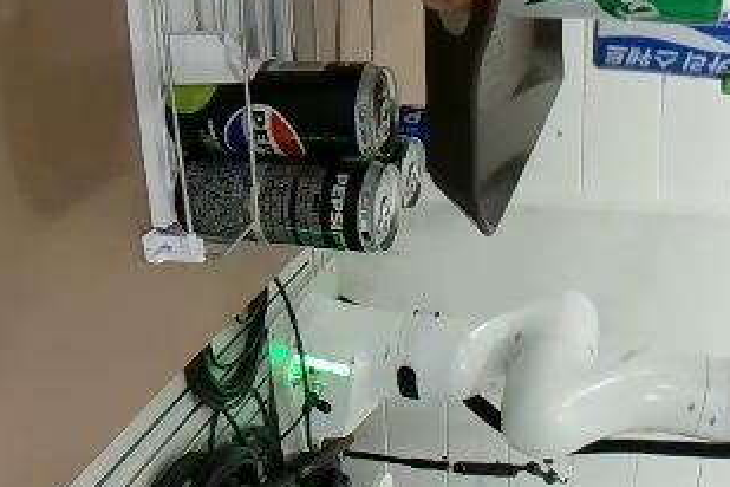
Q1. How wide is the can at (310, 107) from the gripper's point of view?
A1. 2.1in

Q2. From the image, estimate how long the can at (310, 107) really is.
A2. 5.2in

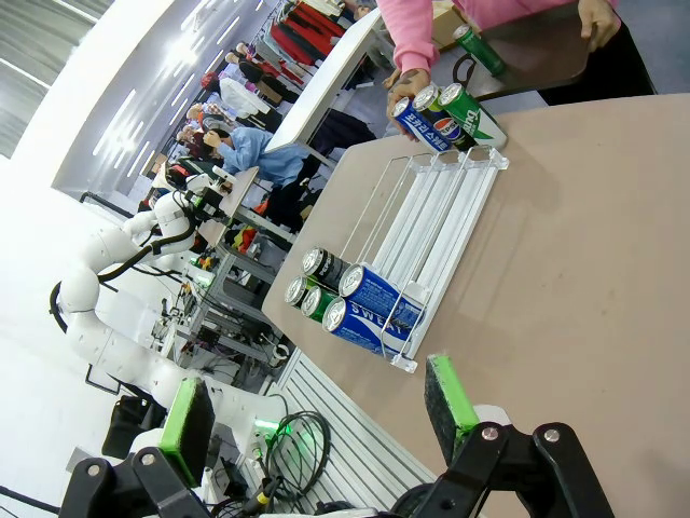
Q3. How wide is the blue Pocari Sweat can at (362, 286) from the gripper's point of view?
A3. 1.8in

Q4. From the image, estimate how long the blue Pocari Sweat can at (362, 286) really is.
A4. 5.1in

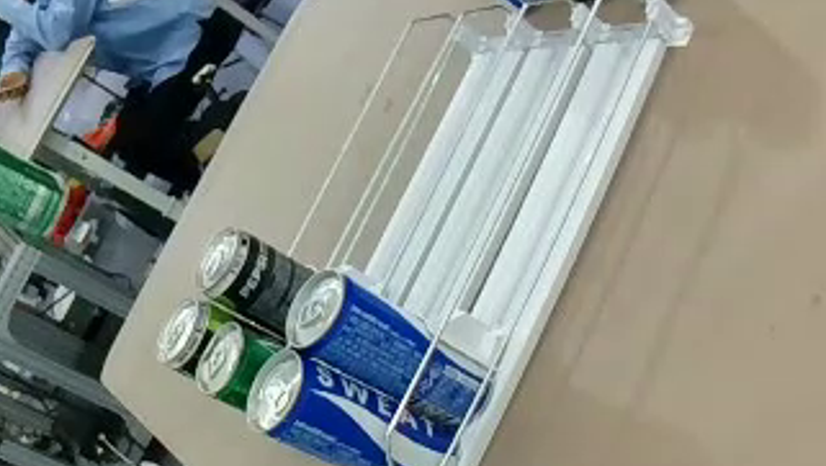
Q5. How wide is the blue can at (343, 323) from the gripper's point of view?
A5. 1.8in

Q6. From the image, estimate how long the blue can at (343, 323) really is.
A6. 5.4in

